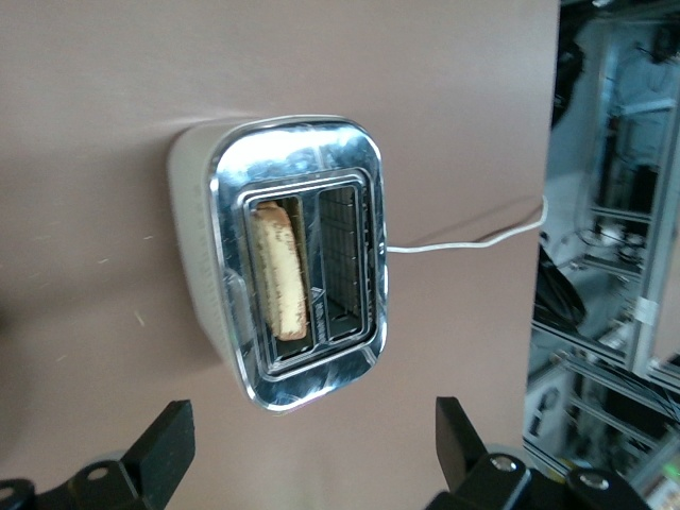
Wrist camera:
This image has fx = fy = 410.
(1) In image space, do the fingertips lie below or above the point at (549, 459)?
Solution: In the photo, the fingertips are above the point at (549, 459).
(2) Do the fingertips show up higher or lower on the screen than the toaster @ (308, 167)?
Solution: The fingertips are lower in the picture.
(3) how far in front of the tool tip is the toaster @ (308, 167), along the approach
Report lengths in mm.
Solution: Close to 161 mm.
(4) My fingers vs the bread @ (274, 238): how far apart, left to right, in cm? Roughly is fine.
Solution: It comes to 4 cm left.
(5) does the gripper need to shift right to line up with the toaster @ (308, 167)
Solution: no
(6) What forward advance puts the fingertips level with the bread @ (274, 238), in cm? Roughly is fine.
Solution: Approx. 15 cm.
